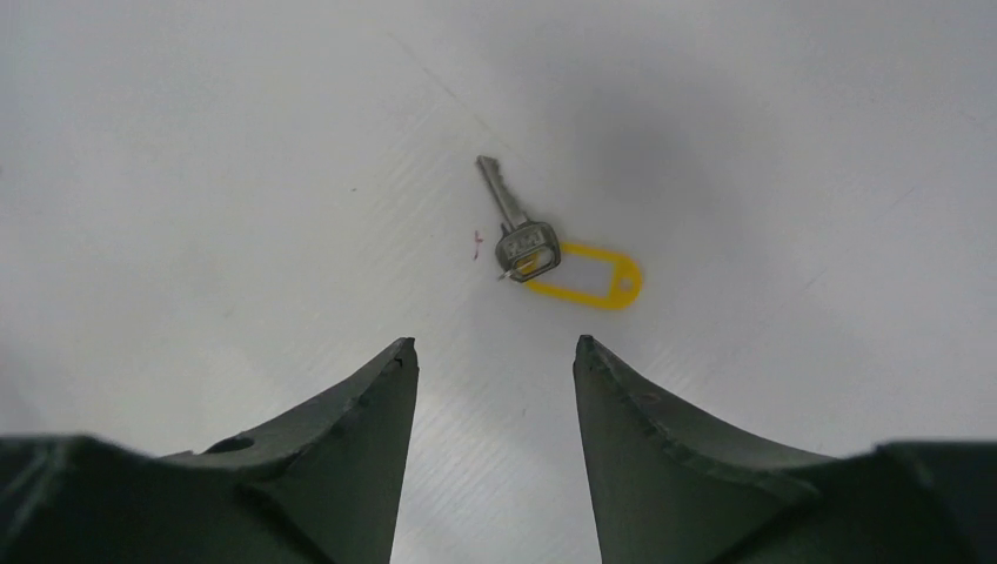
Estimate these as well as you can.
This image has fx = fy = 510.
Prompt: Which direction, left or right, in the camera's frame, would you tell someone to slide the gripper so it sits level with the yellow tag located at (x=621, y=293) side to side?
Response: right

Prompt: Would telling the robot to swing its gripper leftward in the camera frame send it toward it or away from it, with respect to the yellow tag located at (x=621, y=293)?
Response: away from it

